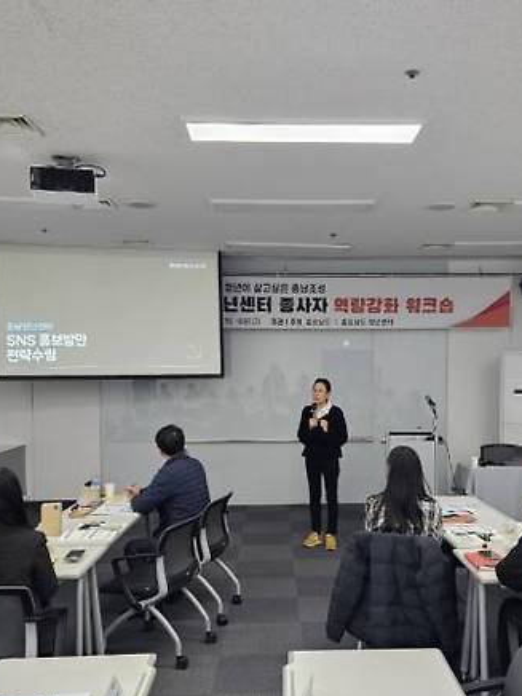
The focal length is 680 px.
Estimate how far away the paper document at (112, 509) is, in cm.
443.9
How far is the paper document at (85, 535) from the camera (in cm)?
382.0
